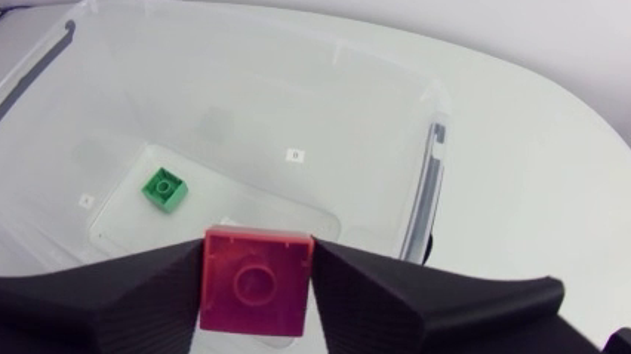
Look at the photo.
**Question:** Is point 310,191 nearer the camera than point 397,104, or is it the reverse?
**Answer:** point 397,104

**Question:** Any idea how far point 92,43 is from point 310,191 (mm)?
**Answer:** around 234 millimeters

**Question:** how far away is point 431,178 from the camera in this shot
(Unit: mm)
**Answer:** around 163 millimeters

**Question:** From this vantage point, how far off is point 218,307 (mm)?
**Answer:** around 115 millimeters

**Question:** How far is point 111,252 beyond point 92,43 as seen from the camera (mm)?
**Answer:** around 60 millimeters

